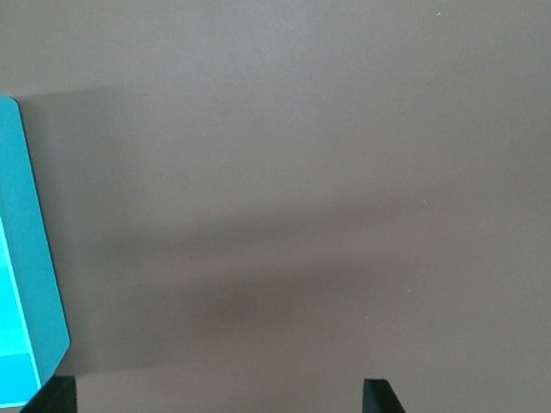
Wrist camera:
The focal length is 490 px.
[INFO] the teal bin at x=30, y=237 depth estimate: 49.2cm
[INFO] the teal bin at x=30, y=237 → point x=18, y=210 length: 3.7cm
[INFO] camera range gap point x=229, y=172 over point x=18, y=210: 8.7cm
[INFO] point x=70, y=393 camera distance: 14.3cm
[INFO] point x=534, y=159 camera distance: 56.9cm
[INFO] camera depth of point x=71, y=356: 59.2cm
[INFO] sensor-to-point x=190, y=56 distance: 52.8cm
